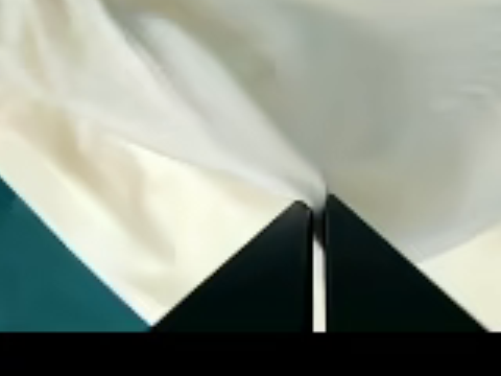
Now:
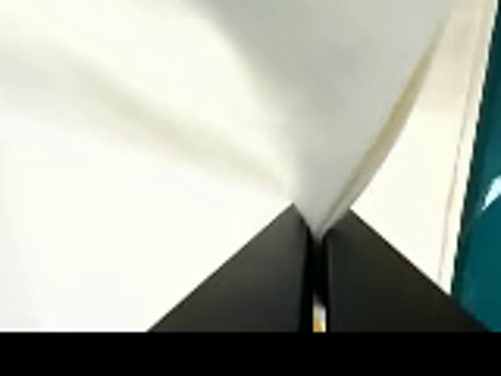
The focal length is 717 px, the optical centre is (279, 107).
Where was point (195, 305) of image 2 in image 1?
on the gripper
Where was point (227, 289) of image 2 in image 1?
on the gripper
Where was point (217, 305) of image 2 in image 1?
on the gripper
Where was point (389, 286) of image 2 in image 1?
on the gripper
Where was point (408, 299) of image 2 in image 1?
on the gripper
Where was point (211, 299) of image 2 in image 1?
on the gripper
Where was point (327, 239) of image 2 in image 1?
on the gripper
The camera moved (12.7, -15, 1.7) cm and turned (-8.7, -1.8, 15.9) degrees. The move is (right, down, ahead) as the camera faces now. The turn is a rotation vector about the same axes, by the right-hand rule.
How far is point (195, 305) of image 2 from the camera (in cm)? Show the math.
Same point in image 1: it moves with the camera, so can't triangulate
Estimated depth ≈ 11.1 cm
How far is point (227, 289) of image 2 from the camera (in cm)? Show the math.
Same point in image 1: it moves with the camera, so can't triangulate
Estimated depth ≈ 11.6 cm
